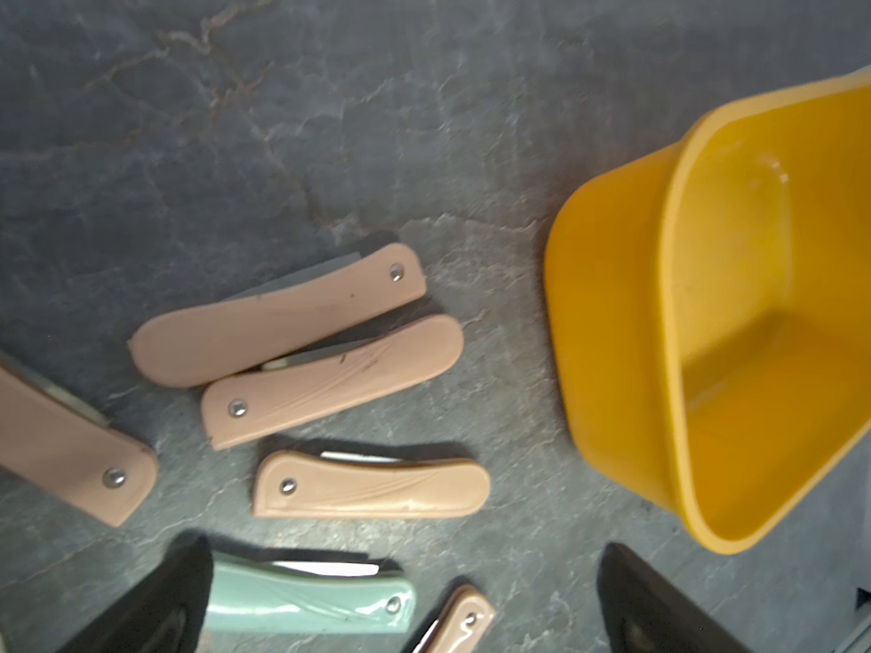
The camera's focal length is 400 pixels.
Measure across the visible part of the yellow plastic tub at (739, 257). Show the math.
Actual span ≈ 16.4 cm
Edge pixels: (722, 106), (785, 514)
Span in the image = √((785 - 722)² + (514 - 106)²) = 413 px
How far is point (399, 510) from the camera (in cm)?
15.9
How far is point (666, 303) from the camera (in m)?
0.13
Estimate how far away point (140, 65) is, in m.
0.12
